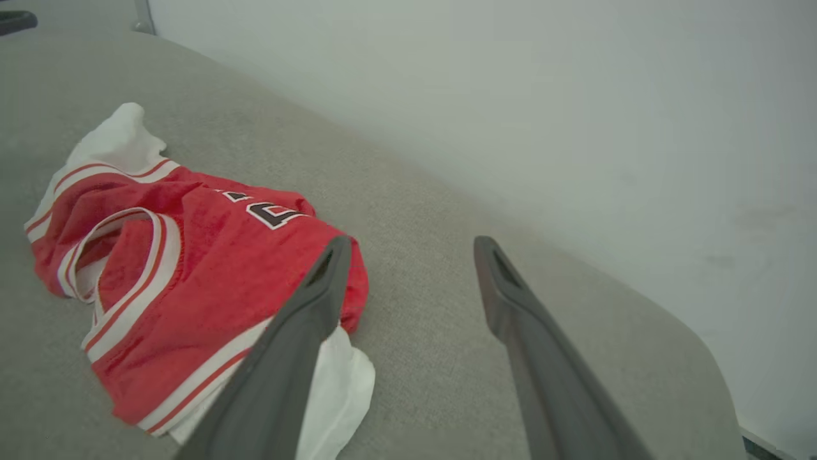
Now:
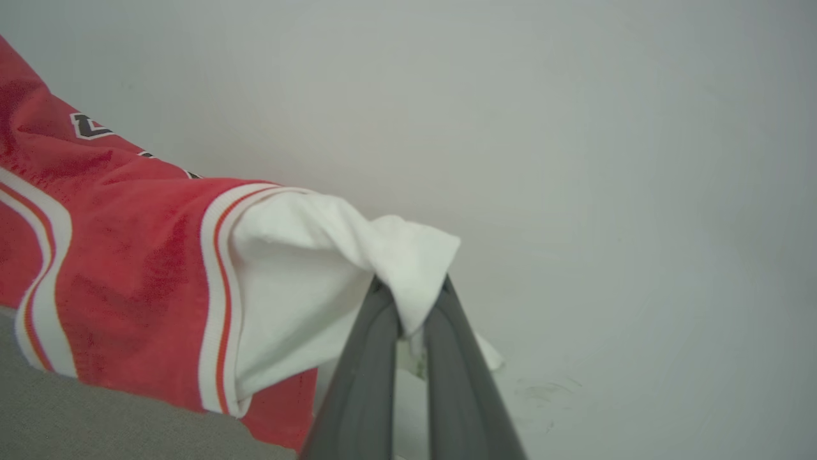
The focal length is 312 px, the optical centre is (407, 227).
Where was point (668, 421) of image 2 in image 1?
out of view
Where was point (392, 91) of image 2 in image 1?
out of view
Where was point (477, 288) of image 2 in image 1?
[720, 89]
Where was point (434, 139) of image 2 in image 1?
out of view
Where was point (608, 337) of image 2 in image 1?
out of view
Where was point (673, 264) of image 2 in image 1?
out of view
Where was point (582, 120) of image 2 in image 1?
out of view
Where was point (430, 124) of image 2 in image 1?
out of view
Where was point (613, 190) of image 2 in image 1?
out of view
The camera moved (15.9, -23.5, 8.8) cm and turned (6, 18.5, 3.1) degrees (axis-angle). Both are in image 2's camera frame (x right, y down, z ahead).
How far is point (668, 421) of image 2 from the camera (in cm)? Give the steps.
In image 1: out of view, so can't triangulate
Depth by eye ≈ 48.9 cm
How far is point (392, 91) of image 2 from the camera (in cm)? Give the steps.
In image 1: out of view, so can't triangulate
Depth by eye ≈ 32.9 cm
